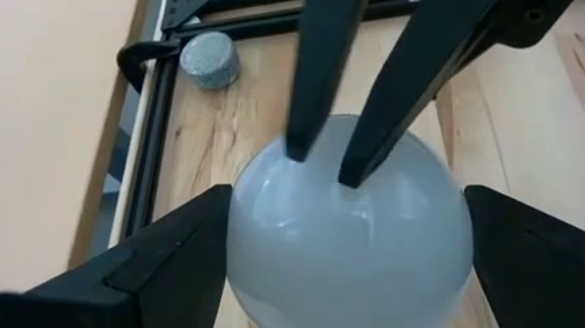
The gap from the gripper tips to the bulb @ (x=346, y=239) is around 0.8 in.
